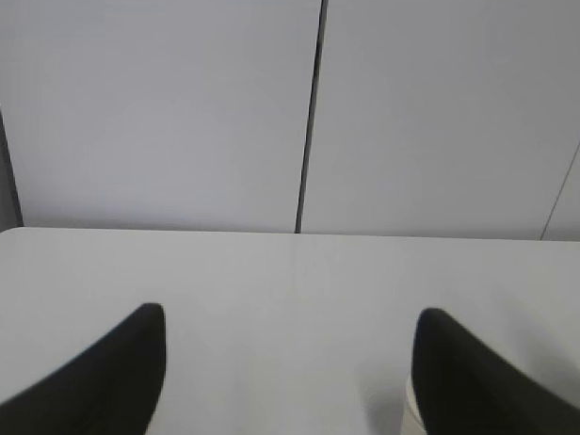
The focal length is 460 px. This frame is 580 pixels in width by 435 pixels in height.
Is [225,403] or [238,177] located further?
[238,177]

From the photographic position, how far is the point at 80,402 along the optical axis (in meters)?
0.076

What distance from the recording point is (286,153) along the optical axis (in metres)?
0.636

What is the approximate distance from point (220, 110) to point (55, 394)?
54.7 centimetres

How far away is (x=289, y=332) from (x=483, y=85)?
405mm

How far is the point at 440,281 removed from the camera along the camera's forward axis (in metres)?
0.615

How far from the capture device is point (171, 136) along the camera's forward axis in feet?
1.996

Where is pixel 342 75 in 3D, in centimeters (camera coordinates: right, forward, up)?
(6.6, 58.5, 18.0)

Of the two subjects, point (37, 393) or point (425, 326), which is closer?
point (37, 393)

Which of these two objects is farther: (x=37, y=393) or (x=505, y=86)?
(x=505, y=86)

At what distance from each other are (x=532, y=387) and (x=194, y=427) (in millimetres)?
371

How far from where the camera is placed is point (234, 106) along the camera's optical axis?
0.594 meters

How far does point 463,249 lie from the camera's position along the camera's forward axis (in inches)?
27.09

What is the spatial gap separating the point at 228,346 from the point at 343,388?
12.3 centimetres

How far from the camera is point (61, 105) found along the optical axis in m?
0.576

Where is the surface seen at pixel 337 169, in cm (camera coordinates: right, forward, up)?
(6.8, 65.7, 6.8)

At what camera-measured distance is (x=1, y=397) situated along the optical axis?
40.7cm
